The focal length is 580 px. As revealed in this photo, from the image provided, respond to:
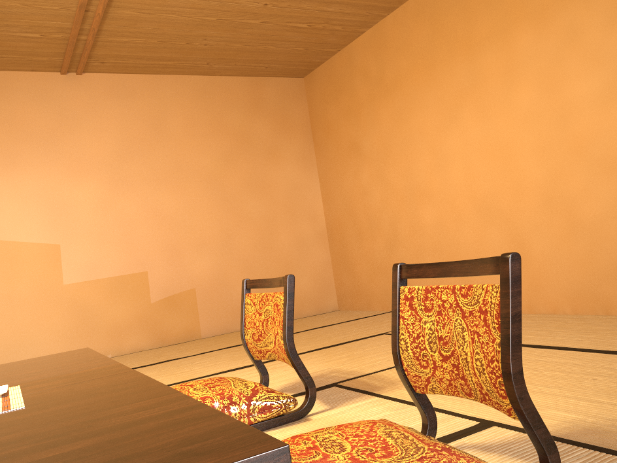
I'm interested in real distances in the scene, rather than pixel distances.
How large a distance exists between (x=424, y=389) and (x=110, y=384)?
0.82 m

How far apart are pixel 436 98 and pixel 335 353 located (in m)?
2.17

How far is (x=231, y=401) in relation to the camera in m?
2.05

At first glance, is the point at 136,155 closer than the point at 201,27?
No

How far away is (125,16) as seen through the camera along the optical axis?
4.19m

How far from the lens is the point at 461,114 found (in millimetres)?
4240

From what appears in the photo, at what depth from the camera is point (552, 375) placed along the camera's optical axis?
224 centimetres

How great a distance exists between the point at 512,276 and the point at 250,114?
194 inches

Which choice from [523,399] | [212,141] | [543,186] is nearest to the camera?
[523,399]

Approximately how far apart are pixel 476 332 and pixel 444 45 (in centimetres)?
346

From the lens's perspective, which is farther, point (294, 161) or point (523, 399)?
point (294, 161)

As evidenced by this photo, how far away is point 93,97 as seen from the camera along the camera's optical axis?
17.0ft

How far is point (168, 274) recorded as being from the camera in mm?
5312

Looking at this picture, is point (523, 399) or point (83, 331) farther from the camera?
point (83, 331)

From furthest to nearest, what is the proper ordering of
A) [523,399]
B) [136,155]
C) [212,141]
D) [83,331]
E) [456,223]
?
[212,141], [136,155], [83,331], [456,223], [523,399]

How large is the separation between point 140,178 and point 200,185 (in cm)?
57

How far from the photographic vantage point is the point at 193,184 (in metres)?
5.52

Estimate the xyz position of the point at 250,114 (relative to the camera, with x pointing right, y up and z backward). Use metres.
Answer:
(-0.59, 1.18, -5.87)

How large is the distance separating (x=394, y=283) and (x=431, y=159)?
10.3ft

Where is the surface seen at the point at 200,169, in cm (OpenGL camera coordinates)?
(-103, 60, -557)

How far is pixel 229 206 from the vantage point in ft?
18.6

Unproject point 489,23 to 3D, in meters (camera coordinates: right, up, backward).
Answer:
(1.23, 1.40, -3.92)

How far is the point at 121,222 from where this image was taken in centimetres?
517
